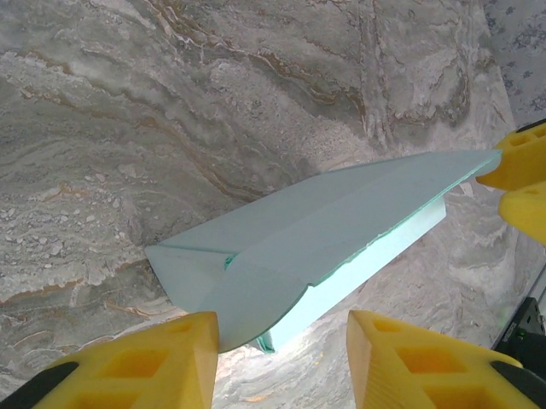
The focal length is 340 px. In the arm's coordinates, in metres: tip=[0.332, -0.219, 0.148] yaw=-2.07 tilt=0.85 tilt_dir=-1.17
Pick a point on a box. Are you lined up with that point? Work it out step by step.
Box: pixel (324, 230)
Going straight down, the gripper lands at: (154, 296)
Gap right in the picture ≈ 0.035 m
Gap up in the picture ≈ 0.033 m
Picture right, in the arm's axes = (cos(yaw), sin(yaw)) = (cos(-2.07), sin(-2.07)) = (-0.479, -0.878)
Picture up, in the arm's axes = (-sin(yaw), cos(yaw)) = (0.878, -0.479)
Move = gap right * picture right + gap up * picture up = 0.035 * (-0.479, -0.878) + 0.033 * (0.878, -0.479) = (0.012, -0.047) m
Goal = tip + move = (0.332, -0.219) + (0.012, -0.047) = (0.344, -0.266) m
Distance to move = sqrt(0.012^2 + (-0.047)^2) = 0.049 m
Lined up (within 0.02 m)? 0.049 >= 0.02, so no
